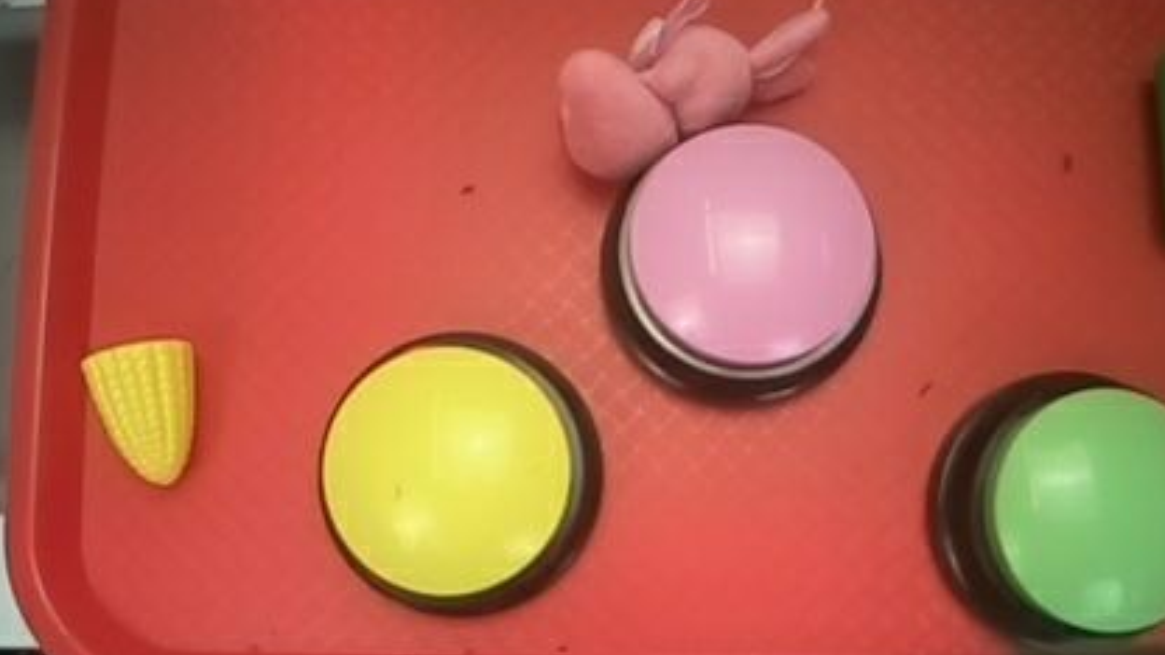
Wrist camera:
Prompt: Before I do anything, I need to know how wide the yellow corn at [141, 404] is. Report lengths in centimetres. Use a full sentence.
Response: The yellow corn at [141, 404] measures 2.8 centimetres across.

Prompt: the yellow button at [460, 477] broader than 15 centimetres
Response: Nope

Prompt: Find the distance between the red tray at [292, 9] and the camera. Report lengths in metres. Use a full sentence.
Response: In this image, the depth of the red tray at [292, 9] is roughly 0.299 metres.

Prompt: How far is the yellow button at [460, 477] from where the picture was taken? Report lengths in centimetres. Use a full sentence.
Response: Along the camera's viewing axis, the yellow button at [460, 477] is 25.1 centimetres out.

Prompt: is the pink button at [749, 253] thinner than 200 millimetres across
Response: Yep

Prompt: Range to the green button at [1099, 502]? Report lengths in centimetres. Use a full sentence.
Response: The green button at [1099, 502] lies at roughly 25.6 centimetres from the camera.

